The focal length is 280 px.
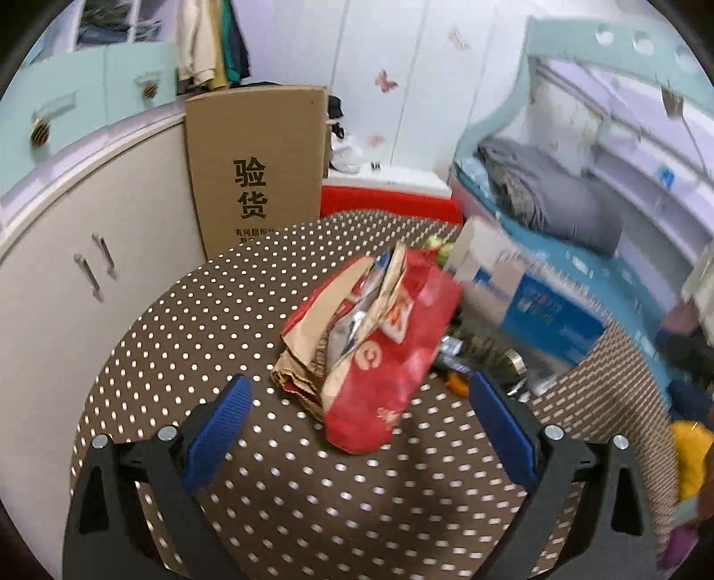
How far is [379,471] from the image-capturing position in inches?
4.93

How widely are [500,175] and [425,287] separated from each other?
1306mm

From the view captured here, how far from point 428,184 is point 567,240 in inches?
31.06

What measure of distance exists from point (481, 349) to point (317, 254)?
0.161 metres

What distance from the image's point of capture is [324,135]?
74.6 cm

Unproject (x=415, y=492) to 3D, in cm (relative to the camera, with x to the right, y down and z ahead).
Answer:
(3.0, 10.4, 11.8)

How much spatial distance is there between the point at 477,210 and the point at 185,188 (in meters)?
1.288

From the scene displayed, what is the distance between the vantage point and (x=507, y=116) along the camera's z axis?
1203mm

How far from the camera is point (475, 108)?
3.930 ft

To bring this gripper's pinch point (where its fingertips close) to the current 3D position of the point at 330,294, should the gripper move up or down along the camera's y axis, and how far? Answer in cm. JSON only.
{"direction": "up", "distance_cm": 3.6}

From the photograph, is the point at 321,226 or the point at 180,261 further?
the point at 180,261

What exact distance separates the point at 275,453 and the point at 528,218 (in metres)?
1.259

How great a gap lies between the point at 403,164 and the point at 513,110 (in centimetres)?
80.8

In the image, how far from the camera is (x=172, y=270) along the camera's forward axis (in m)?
0.720

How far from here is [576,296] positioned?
0.382 ft

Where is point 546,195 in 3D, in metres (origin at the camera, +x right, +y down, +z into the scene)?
(0.841, -0.457, 0.956)

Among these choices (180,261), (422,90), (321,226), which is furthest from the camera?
(422,90)

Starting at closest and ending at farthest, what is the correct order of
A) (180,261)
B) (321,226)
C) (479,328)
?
(479,328) → (321,226) → (180,261)

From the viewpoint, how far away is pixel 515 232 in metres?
1.005

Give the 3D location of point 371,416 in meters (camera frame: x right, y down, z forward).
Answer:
(0.006, 0.059, 0.127)

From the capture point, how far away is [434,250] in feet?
0.695

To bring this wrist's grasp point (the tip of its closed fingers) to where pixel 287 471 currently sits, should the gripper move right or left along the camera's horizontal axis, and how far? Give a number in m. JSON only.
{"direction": "left", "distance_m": 0.037}

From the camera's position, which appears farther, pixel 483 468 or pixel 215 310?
pixel 215 310

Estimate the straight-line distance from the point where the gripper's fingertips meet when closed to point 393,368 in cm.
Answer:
2.3

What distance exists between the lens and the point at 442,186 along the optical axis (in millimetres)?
1316

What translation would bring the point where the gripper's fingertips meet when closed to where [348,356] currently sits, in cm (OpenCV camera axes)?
(-0.5, -0.6, 0.2)

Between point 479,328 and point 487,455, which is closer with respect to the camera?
point 487,455
